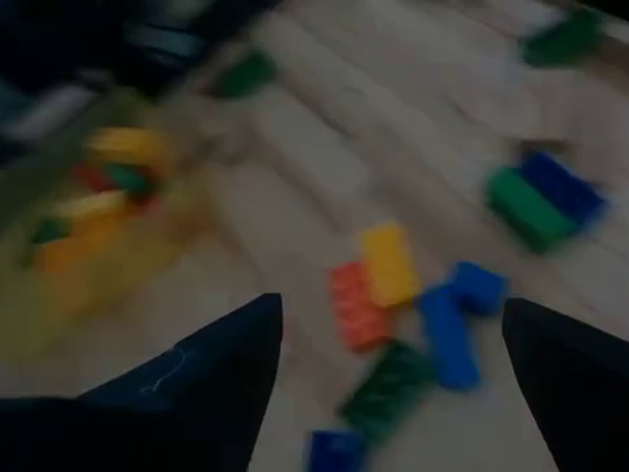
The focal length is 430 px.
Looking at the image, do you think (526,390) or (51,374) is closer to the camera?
(526,390)

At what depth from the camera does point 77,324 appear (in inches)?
16.95

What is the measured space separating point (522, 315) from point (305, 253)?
0.917 feet

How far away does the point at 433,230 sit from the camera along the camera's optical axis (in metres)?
0.330

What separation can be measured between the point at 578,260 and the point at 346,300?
16.5 cm

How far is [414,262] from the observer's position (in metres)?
0.324

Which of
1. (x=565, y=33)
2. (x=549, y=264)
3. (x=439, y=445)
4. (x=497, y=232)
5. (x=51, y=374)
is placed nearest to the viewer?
(x=439, y=445)

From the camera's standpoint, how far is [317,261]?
358 mm

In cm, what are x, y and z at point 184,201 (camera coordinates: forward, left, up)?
(38.8, 11.4, 3.1)

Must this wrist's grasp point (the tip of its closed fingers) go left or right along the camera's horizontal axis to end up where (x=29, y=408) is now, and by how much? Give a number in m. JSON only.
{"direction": "left", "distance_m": 0.045}

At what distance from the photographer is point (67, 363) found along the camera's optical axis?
0.413 m

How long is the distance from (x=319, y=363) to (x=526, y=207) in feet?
0.608

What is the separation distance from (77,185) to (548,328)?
1.767ft

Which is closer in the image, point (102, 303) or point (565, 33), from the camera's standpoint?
point (565, 33)

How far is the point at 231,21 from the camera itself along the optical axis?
553mm

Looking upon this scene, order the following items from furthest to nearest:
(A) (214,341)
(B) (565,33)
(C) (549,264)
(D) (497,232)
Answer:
(B) (565,33) > (D) (497,232) > (C) (549,264) > (A) (214,341)

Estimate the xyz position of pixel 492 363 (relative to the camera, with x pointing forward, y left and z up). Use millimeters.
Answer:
(270, -118, -85)

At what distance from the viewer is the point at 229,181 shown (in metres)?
0.440

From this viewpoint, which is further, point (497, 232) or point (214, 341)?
point (497, 232)

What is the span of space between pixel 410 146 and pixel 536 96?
11.0 cm

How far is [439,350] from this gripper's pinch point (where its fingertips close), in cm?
16.8

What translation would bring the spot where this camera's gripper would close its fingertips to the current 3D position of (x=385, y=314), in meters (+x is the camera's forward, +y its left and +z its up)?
(0.194, -0.030, -0.037)

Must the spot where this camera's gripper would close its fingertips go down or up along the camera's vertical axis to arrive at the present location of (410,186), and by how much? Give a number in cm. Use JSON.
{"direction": "up", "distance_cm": 6.1}

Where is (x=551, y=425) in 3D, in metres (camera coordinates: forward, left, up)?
(0.081, -0.048, -0.038)

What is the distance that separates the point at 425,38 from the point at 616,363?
1.420ft

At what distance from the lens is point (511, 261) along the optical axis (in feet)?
0.967

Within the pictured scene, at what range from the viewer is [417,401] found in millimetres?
278
